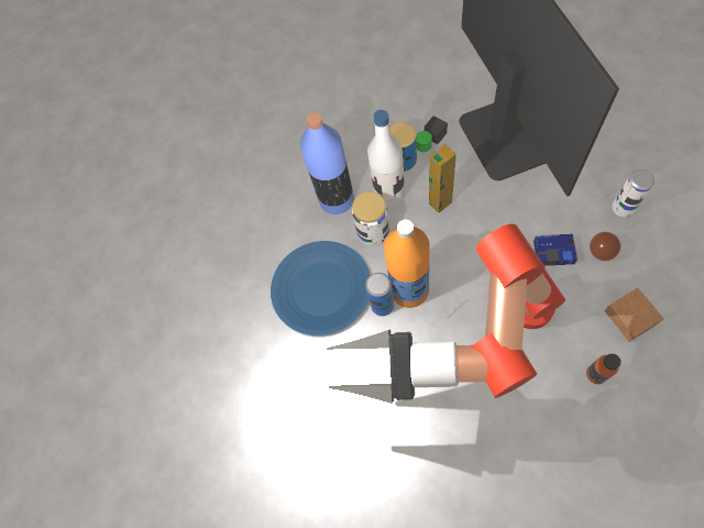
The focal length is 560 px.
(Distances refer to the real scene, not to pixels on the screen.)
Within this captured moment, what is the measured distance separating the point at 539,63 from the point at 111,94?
1174mm

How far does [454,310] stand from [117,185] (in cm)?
92.1

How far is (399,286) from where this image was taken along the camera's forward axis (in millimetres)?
1148

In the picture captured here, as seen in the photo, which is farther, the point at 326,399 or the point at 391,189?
the point at 391,189

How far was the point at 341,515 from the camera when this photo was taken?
110.1 cm

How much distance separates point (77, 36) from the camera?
172.5 centimetres

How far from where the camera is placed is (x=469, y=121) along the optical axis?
4.696 ft

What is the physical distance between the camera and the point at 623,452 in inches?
42.43

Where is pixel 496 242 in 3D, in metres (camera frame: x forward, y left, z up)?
(0.838, -0.221, 0.033)

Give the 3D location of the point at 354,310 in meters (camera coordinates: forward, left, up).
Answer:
(1.255, -0.007, -0.105)

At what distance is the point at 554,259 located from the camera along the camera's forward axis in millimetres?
1231

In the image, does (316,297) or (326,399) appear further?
(316,297)

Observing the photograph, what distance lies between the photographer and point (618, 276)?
1.225 m

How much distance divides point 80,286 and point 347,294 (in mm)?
637

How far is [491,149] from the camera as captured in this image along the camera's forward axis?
139.0cm

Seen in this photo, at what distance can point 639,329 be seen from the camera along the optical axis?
1132mm

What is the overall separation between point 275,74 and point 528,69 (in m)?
0.744

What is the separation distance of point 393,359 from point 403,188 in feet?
1.837

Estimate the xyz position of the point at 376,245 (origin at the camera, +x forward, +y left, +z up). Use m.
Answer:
(1.329, -0.060, 0.043)

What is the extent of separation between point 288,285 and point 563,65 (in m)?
0.743
